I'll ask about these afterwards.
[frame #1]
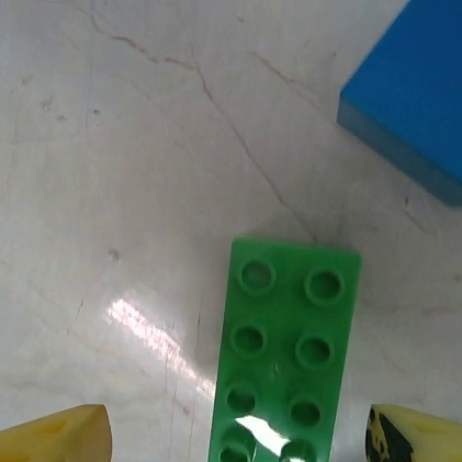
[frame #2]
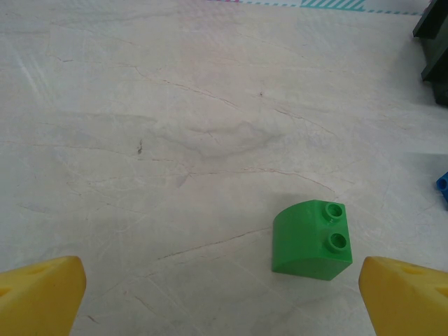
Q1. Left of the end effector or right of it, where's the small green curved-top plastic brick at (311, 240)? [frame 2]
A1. right

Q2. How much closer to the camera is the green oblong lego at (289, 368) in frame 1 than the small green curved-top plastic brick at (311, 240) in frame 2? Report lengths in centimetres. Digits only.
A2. 2.4

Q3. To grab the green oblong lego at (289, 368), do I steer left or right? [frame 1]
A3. right

